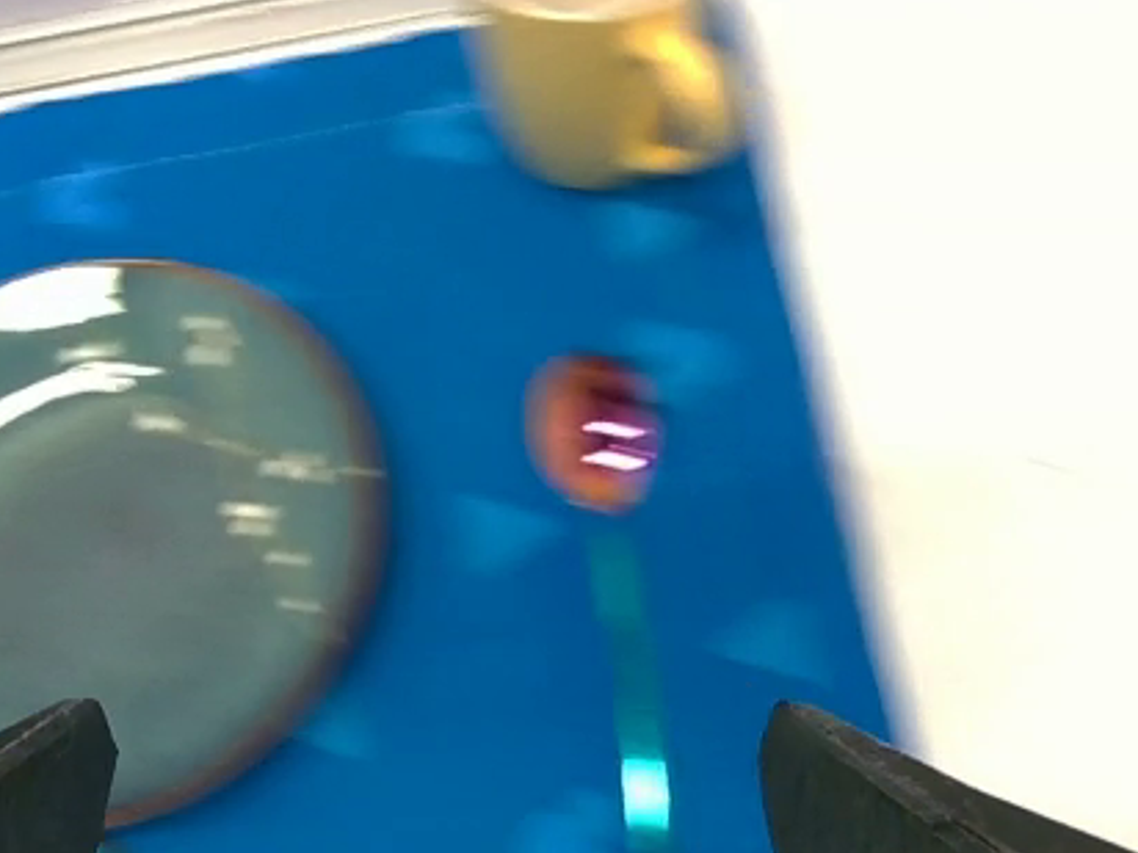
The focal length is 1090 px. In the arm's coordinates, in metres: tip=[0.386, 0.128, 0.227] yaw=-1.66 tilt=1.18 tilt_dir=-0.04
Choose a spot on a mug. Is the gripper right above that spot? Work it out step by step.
Mug: at (606, 86)
Where the gripper would land: (526, 850)
Offset right in the picture: about 0.039 m
Offset up in the picture: about 0.245 m
Picture right, in the arm's axes = (cos(yaw), sin(yaw)) = (cos(-1.66), sin(-1.66)) = (-0.089, -0.996)
Picture up, in the arm's axes = (-sin(yaw), cos(yaw)) = (0.996, -0.089)
Move = offset right * picture right + offset up * picture up = 0.039 * (-0.089, -0.996) + 0.245 * (0.996, -0.089) = (0.241, -0.061) m
New position = tip + move = (0.386, 0.128) + (0.241, -0.061) = (0.627, 0.067) m
Length of the move = sqrt(0.241^2 + (-0.061)^2) = 0.249 m
Lined up (within 0.02 m)? 0.249 >= 0.02, so no
